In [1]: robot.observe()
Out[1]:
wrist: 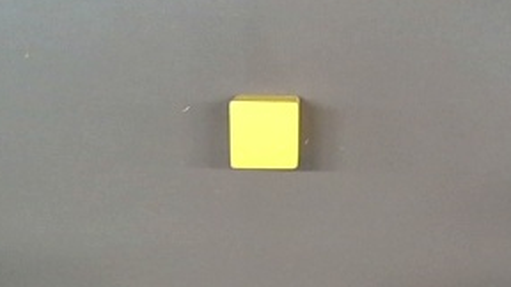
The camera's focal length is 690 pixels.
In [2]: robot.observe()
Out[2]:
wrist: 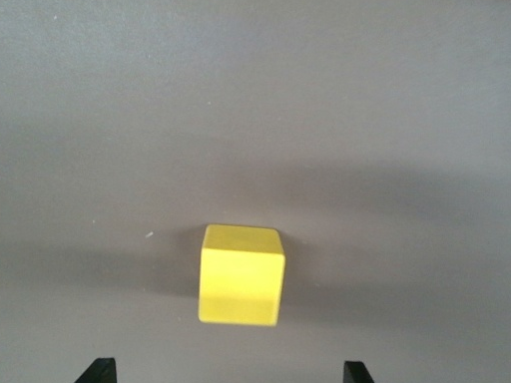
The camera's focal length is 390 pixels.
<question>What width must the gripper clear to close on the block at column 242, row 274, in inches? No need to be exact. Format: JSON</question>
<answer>{"estimate_in": 2}</answer>
